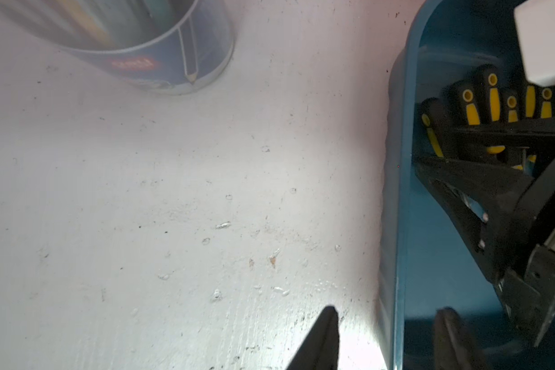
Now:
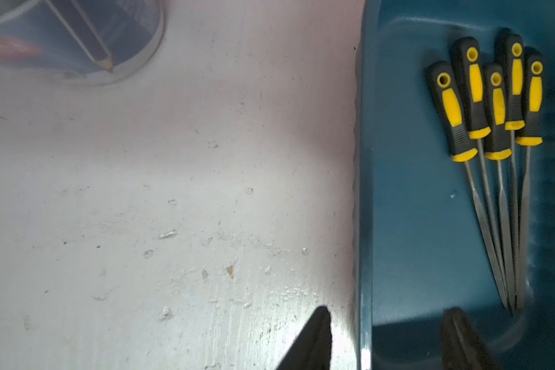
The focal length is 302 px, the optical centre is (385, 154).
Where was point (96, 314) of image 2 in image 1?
[160, 292]
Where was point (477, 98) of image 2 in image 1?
[495, 117]
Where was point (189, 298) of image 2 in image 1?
[237, 283]
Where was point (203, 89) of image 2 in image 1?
[260, 101]
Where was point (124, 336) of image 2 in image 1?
[181, 313]
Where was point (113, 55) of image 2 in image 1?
[199, 70]
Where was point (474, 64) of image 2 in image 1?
[494, 88]
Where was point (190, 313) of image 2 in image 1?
[237, 297]
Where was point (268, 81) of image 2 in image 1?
[314, 96]
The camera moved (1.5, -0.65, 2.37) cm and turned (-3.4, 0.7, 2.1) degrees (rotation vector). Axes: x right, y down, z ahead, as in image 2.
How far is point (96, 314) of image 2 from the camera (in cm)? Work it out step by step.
In image 1: (160, 292)
Lens distortion: small, but non-square pixels can throw off triangulation
Depth ≈ 14.4 cm
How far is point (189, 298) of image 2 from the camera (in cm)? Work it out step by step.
In image 1: (237, 283)
Lens distortion: small, but non-square pixels can throw off triangulation
Depth ≈ 15.7 cm
